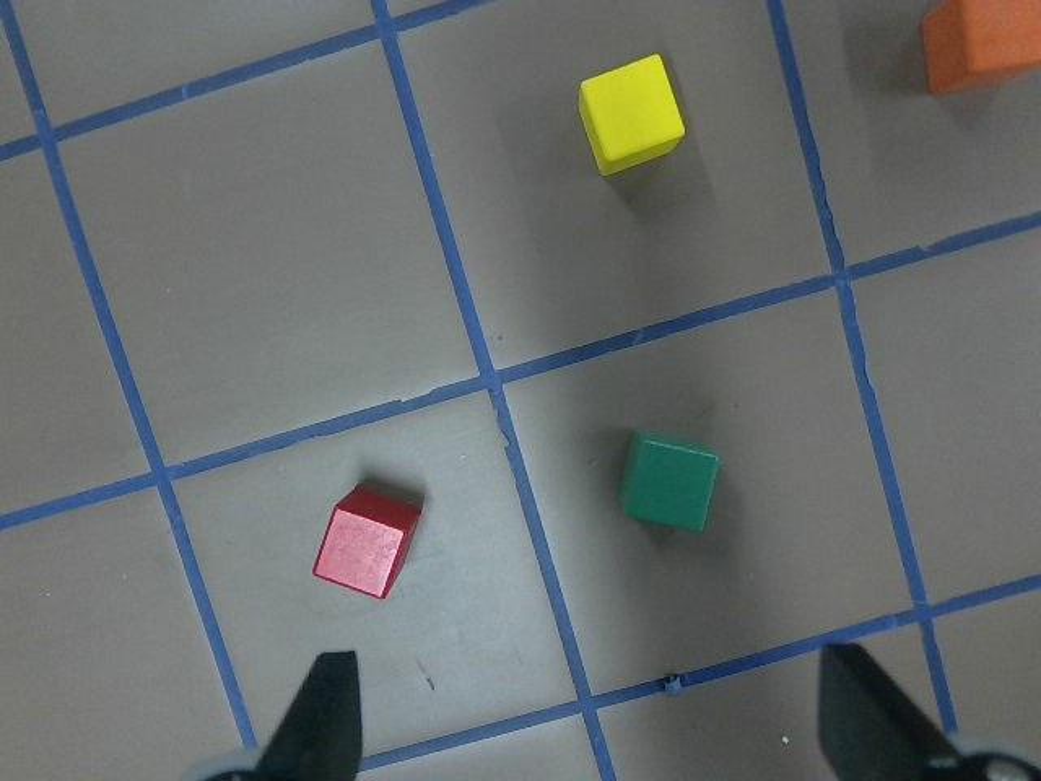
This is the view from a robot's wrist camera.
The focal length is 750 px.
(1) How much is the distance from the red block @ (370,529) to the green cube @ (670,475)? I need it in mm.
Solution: 188 mm.
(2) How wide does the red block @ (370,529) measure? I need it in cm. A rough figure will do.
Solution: 5 cm.
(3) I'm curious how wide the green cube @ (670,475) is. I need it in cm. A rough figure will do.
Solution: 5 cm.
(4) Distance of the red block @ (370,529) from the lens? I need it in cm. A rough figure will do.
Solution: 47 cm.
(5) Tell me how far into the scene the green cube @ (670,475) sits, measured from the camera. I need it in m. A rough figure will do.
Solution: 0.46 m.
